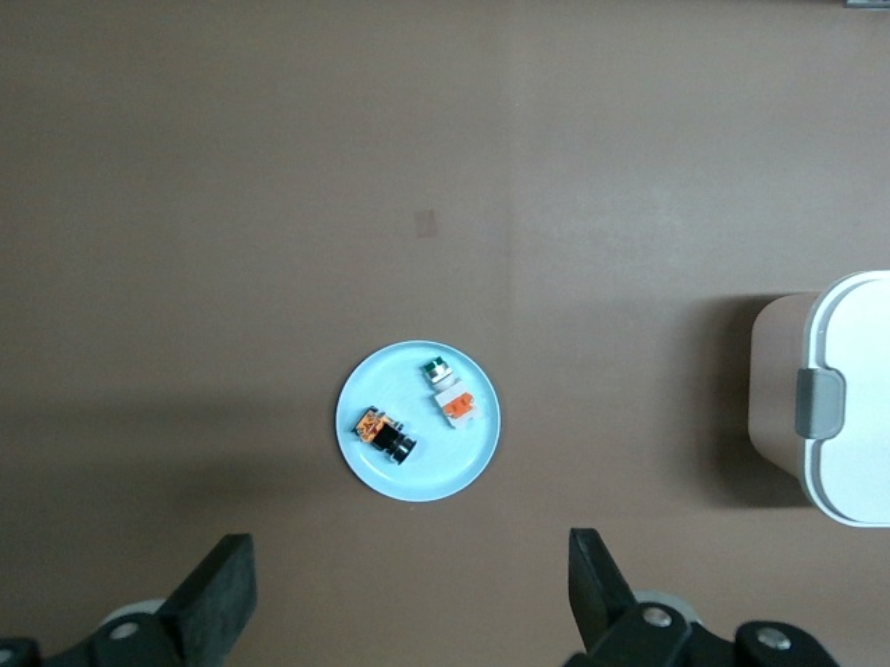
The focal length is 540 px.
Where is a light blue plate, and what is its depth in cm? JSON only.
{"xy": [449, 457], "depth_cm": 62.5}
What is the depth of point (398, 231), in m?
0.605
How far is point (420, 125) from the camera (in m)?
0.597
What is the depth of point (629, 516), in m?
0.640
